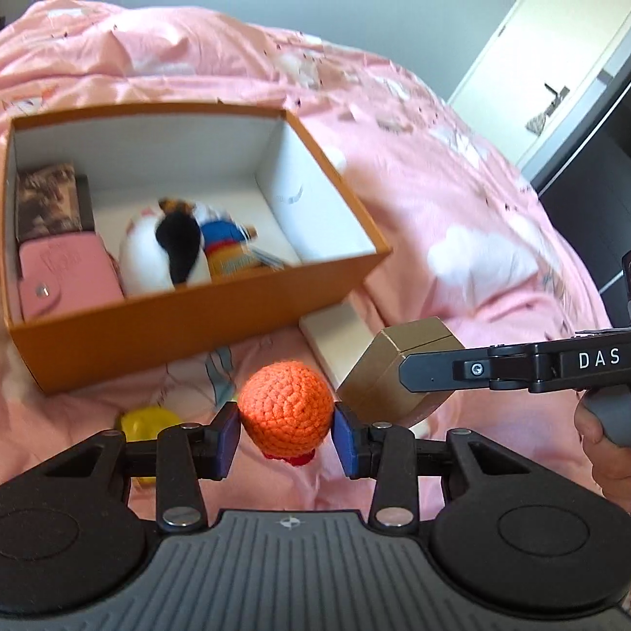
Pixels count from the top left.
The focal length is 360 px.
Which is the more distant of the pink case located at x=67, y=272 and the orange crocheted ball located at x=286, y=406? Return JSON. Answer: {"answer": "pink case"}
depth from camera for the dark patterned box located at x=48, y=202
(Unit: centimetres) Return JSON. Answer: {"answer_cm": 24.6}
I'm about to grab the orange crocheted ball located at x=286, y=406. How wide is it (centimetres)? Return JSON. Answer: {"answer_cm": 3.8}
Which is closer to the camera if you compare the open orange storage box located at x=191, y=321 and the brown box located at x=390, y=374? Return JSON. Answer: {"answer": "brown box"}
